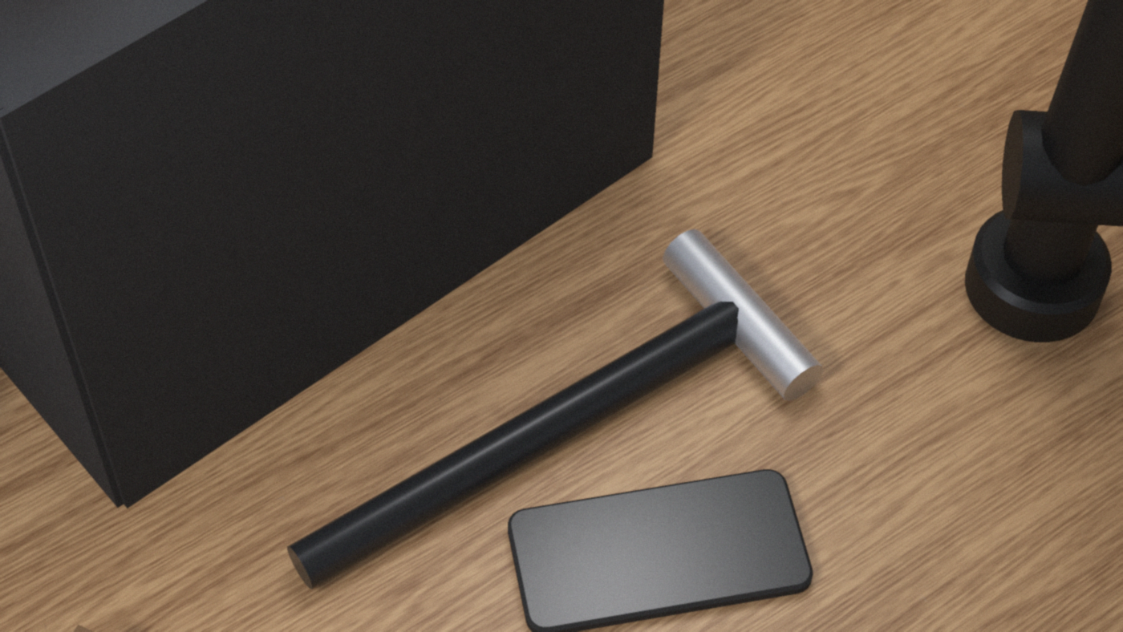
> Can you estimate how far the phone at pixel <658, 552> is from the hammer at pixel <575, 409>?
About 88 mm apart.
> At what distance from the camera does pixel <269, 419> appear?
Close to 1108 mm.
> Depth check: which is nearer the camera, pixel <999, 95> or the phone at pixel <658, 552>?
The phone at pixel <658, 552> is nearer.
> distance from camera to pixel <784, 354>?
Maybe 1104 mm.
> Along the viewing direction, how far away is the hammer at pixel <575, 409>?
Around 1085 mm.
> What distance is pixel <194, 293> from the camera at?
Roughly 990 mm from the viewpoint.
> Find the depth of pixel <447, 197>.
It's 1088 mm away.
